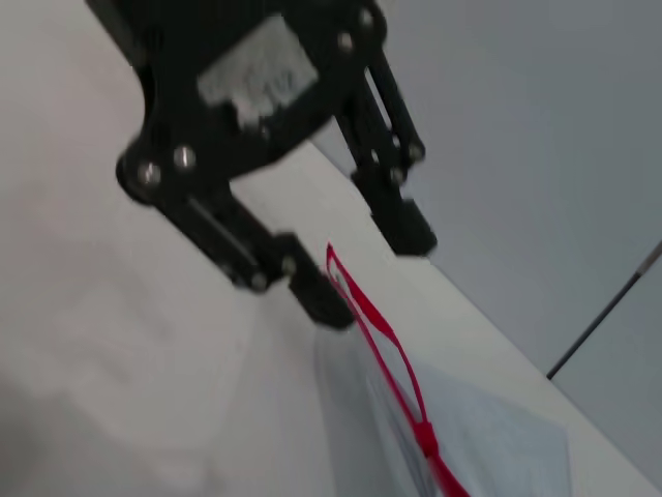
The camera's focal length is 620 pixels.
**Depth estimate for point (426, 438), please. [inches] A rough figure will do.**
Depth: 16 inches.

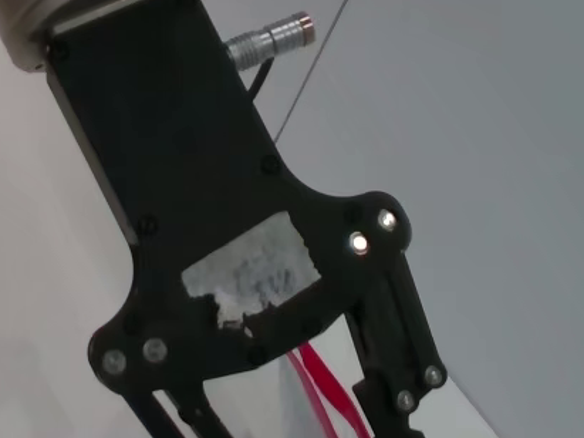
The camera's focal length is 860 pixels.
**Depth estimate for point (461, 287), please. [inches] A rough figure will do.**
Depth: 24 inches.

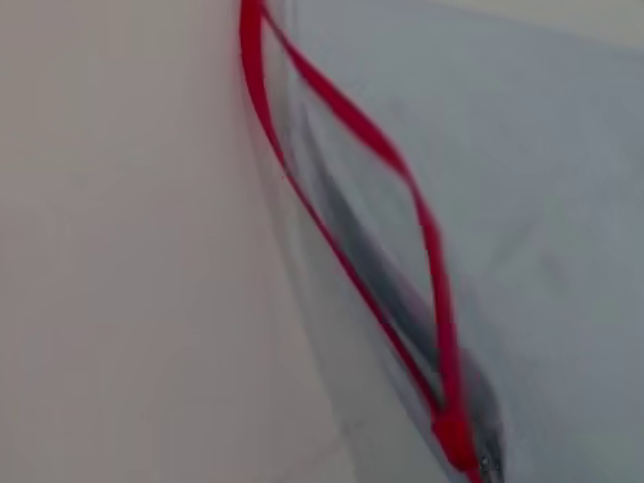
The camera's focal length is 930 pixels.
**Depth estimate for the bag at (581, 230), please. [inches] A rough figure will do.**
Depth: 14 inches.

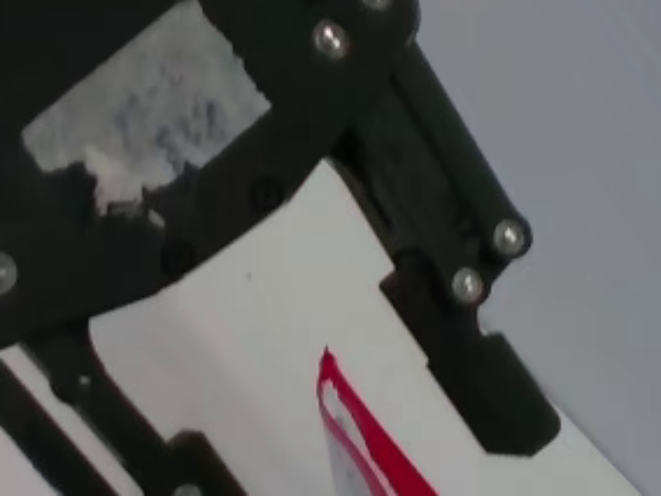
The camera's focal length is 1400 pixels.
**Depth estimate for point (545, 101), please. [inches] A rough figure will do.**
Depth: 23 inches.

